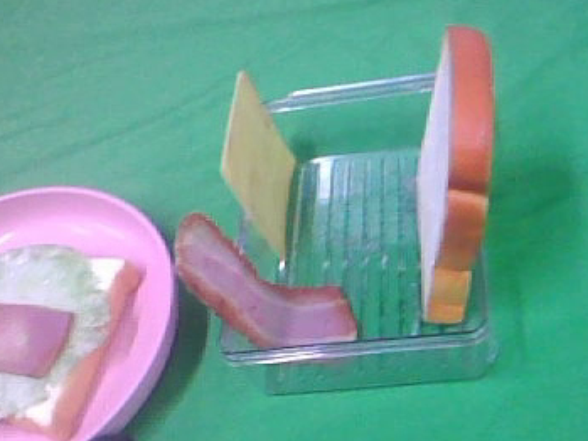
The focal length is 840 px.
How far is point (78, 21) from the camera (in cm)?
67.7
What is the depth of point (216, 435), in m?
0.43
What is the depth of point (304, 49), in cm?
60.7
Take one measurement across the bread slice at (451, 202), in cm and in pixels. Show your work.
Real span ~ 14.1 cm
Endpoints: (440, 323), (468, 28)
Span in the image = sqrt((468 - 440)**2 + (323 - 28)**2) = 296 px
